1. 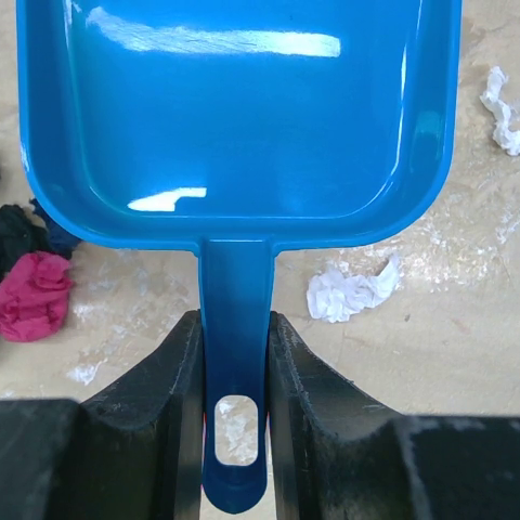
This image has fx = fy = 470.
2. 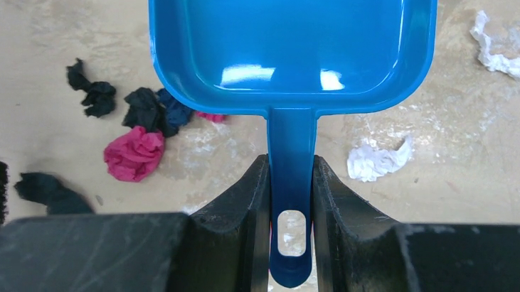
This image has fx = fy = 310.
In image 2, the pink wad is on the left.
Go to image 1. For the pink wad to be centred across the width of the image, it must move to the right.
